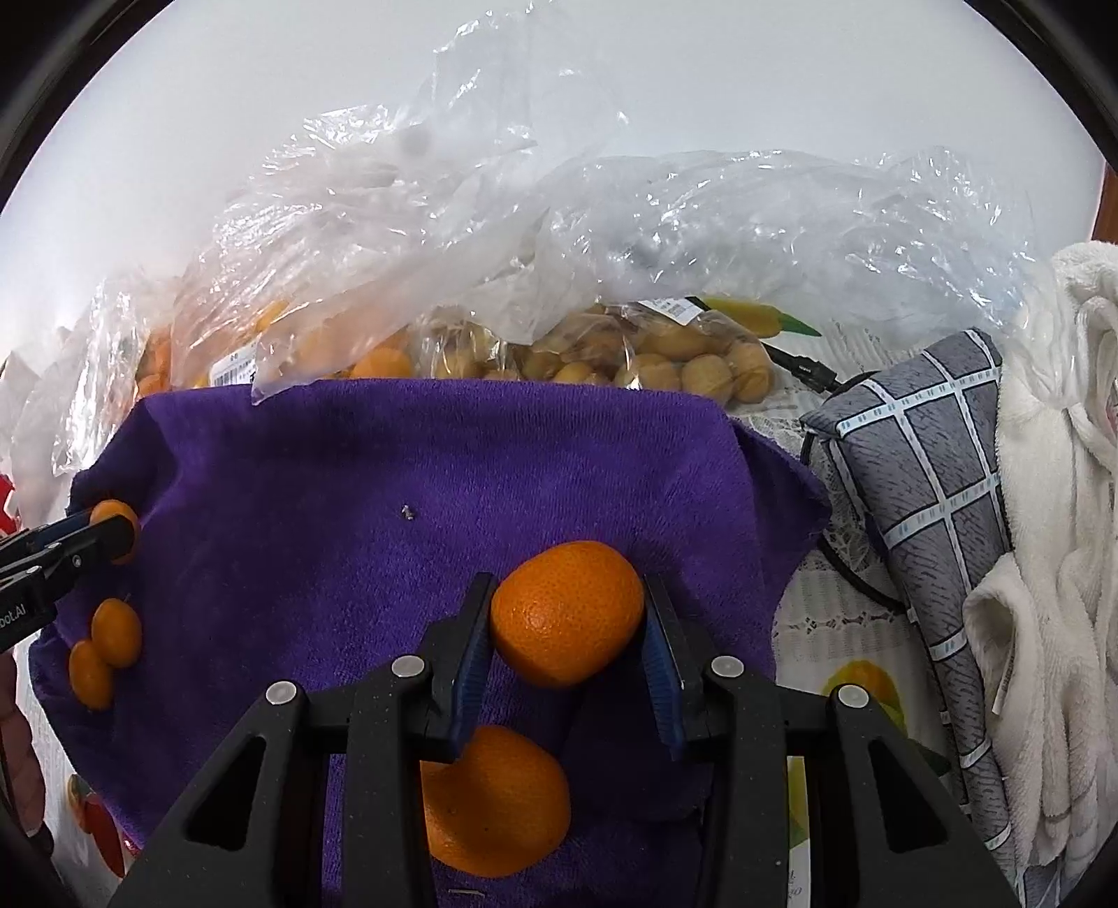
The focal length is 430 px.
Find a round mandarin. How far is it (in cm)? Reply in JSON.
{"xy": [567, 612], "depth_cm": 9.3}
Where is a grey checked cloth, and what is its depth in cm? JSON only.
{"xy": [923, 476], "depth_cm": 11.3}
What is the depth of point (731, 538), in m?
0.112
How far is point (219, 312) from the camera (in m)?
0.166
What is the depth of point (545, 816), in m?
0.073
